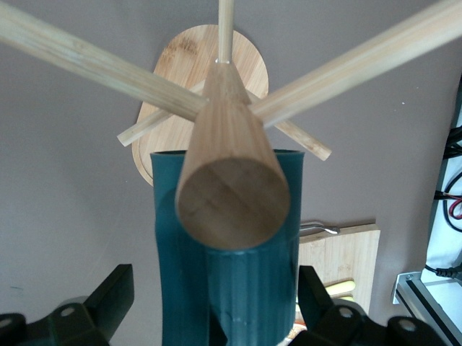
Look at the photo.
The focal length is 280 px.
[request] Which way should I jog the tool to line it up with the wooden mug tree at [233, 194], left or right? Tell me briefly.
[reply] My answer: right.
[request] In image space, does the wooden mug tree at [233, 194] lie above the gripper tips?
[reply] Yes.
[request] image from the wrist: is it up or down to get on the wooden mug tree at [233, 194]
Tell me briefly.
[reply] Up, toward the wooden mug tree at [233, 194].
